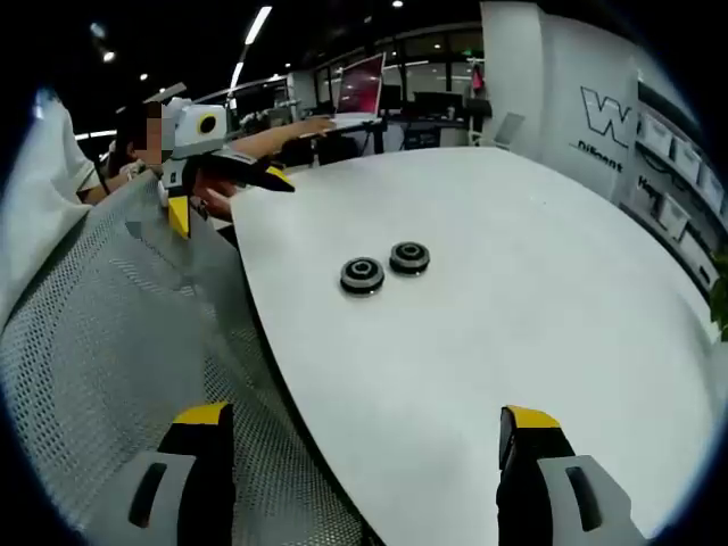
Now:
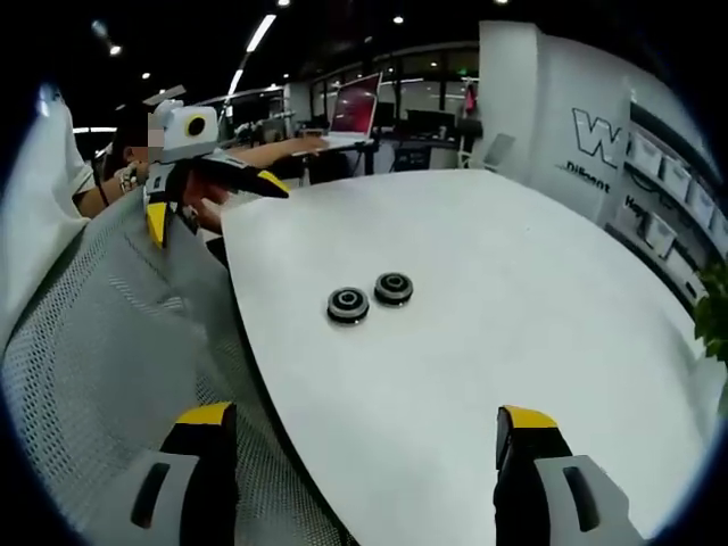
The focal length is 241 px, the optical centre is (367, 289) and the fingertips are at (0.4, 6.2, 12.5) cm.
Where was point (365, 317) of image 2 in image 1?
[380, 287]
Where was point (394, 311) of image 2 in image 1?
[410, 280]
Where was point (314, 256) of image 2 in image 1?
[325, 231]
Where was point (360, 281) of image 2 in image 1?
[374, 252]
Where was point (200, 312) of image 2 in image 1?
[211, 294]
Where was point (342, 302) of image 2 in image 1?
[356, 271]
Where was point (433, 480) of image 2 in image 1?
[453, 463]
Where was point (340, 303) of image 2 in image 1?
[354, 272]
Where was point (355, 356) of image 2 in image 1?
[368, 328]
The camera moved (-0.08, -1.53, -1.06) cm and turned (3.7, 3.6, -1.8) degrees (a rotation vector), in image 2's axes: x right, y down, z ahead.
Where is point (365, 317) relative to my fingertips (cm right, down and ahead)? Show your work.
In image 1: (380, 287)
Lens distortion: small
Corrected for the turn = (380, 287) rotated by (-3.7, -3.6, 1.8) degrees = (365, 303)
Parallax in y = 303 - 317 = -14 px
Pixels from centre = 303 - 289 = 14 px
Depth = (focal length * move down - pixels from centre * move ahead) / parallax = (241 * (-1.53) - 14 * (-1.06)) / (-14) = (-368.73 - (-14.84)) / (-14) = -353.89 / (-14) = 25.3 cm
Right of the camera = (x - centre x) * depth / focal length = (365 - 367) * 25.3 / 241 = -0.2 cm
Down from the camera = (y - centre y) * depth / focal length = (317 - 289) * 25.3 / 241 = 2.9 cm
From the fingertips = (right, down, depth) - fingertips = (-0.2, 2.9, 25.3) - (0.4, 6.2, 12.5) = (-0.6, -3.3, 12.8) cm
Would closing now pinch that exact spot? no
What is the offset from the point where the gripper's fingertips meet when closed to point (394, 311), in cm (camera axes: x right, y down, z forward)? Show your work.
In image 1: (410, 280)
Lens distortion: small
Corrected for the turn = (410, 280) rotated by (-3.7, -3.6, 1.8) degrees = (395, 297)
Parallax in y = 297 - 311 = -14 px
Pixels from centre = 297 - 289 = 8 px
Depth = (focal length * move down - pixels from centre * move ahead) / parallax = (241 * (-1.53) - 8 * (-1.06)) / (-14) = (-368.73 - (-8.48)) / (-14) = -360.25 / (-14) = 25.7 cm
Right of the camera = (x - centre x) * depth / focal length = (394 - 367) * 25.7 / 241 = 2.9 cm
Down from the camera = (y - centre y) * depth / focal length = (311 - 289) * 25.7 / 241 = 2.3 cm
From the fingertips = (right, down, depth) - fingertips = (2.9, 2.3, 25.7) - (0.4, 6.2, 12.5) = (2.5, -3.9, 13.2) cm
Would closing now pinch that exact spot? no
